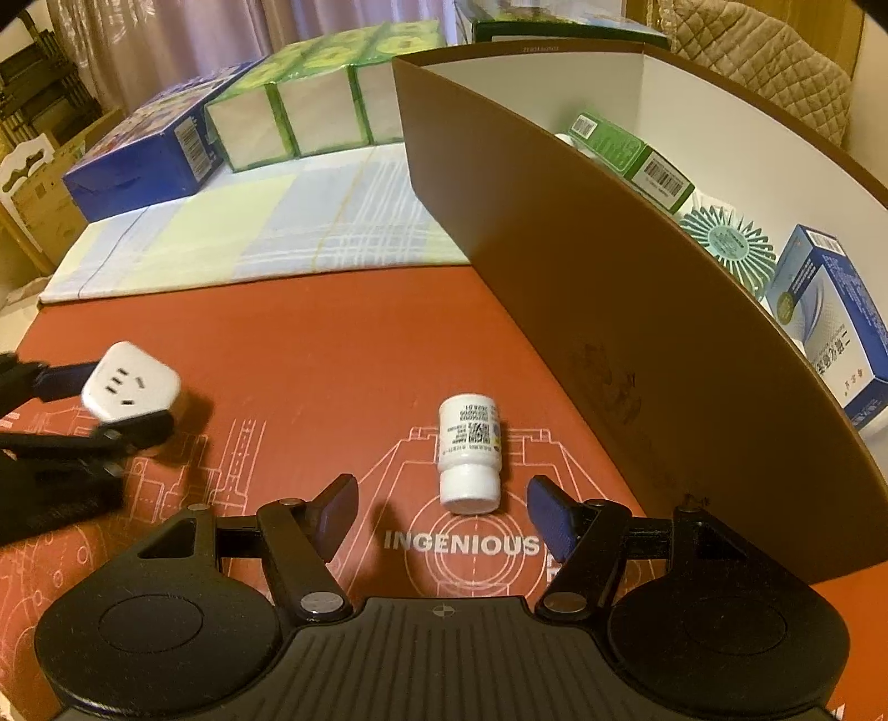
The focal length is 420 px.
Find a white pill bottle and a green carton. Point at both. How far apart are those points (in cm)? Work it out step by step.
White pill bottle: at (469, 455), depth: about 16.5 cm
Green carton: at (627, 156), depth: about 22.2 cm
Gap in the image plane: about 20.9 cm
Depth gap = 22.2 - 16.5 = 5.7 cm
Total distance = sqrt(gap in the image plane^2 + depth gap^2) = sqrt(20.9^2 + 5.7^2) = 21.7 cm
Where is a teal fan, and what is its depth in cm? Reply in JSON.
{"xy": [727, 244], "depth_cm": 17.5}
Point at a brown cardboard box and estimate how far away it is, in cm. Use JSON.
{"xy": [611, 311], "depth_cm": 13.7}
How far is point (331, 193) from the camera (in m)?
0.324
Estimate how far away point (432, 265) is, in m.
0.265
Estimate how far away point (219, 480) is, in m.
0.193
